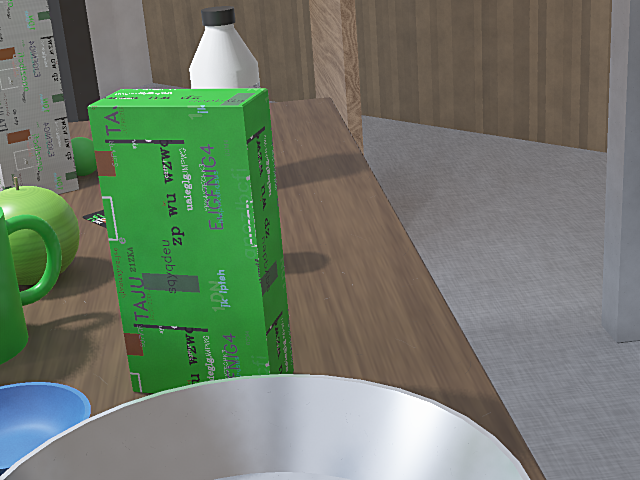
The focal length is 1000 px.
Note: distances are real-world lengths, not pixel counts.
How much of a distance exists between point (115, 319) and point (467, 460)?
326 mm

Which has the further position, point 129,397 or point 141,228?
point 129,397

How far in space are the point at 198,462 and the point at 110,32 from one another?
3921 mm

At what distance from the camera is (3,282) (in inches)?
25.20

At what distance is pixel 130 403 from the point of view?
49.7 cm

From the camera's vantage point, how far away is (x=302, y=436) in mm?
505

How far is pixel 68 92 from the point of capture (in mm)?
2804

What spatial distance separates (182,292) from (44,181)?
45.2 cm

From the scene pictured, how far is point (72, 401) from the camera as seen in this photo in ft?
1.829

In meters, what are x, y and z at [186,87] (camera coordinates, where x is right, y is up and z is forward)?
(-0.571, 0.652, 4.266)

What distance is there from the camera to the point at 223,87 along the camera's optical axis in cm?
89.2

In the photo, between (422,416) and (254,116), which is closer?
(422,416)

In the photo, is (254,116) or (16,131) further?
(16,131)

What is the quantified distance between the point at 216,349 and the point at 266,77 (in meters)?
3.408

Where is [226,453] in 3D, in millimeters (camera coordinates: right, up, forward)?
(-47, -108, 505)

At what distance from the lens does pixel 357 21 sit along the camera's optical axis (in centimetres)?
349.3

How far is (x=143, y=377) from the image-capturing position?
593 mm

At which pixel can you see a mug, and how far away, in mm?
(8, 283), 646 mm
